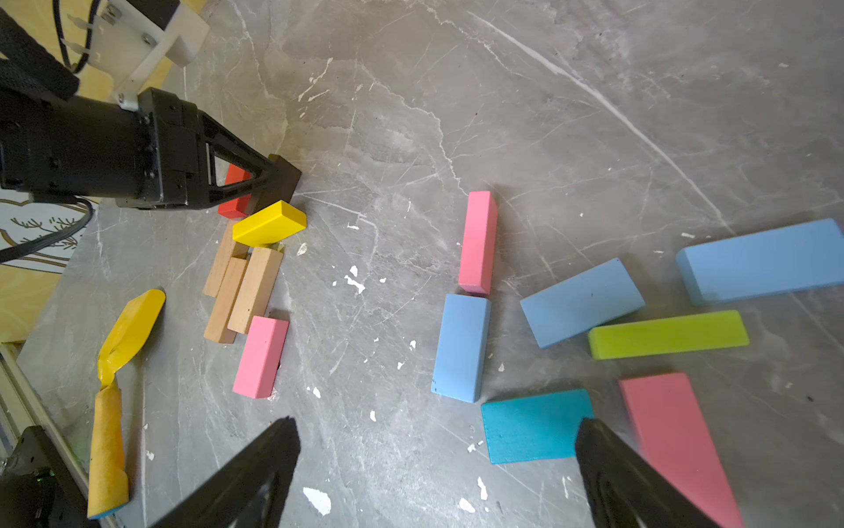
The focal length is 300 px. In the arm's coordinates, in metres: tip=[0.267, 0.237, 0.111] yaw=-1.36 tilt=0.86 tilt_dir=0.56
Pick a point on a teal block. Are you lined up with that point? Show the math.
Teal block: at (535, 425)
Spot straight below the gripper: (488, 408)
Error right in the image ≈ 0.025 m
Error up in the image ≈ -0.007 m
Image right, in the arm's axes = (cos(yaw), sin(yaw)) = (cos(-1.36), sin(-1.36)) = (0.209, -0.978)
Image up, in the arm's axes = (-sin(yaw), cos(yaw)) = (0.978, 0.209)
Move = error right × image right + error up × image up = 0.025 × (0.209, -0.978) + (-0.007) × (0.978, 0.209) = (-0.002, -0.026) m
New position = tip + move = (0.267, 0.237) + (-0.002, -0.026) = (0.265, 0.211) m
Distance to move = √((-0.002)² + (-0.026)²) = 0.026 m
Lined up (within 0.02 m)? 0.026 ≥ 0.02, so no
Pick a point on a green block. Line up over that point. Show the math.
Green block: at (667, 333)
Spot straight below the gripper: (488, 408)
Error right in the image ≈ 0.090 m
Error up in the image ≈ 0.035 m
Image right, in the arm's axes = (cos(yaw), sin(yaw)) = (cos(-1.36), sin(-1.36)) = (0.209, -0.978)
Image up, in the arm's axes = (-sin(yaw), cos(yaw)) = (0.978, 0.209)
Move = error right × image right + error up × image up = 0.090 × (0.209, -0.978) + 0.035 × (0.978, 0.209) = (0.053, -0.081) m
New position = tip + move = (0.267, 0.237) + (0.053, -0.081) = (0.320, 0.156) m
Distance to move = √(0.053² + (-0.081)²) = 0.097 m
Lined up to begin with (within 0.02 m)? 0.097 ≥ 0.02, so no
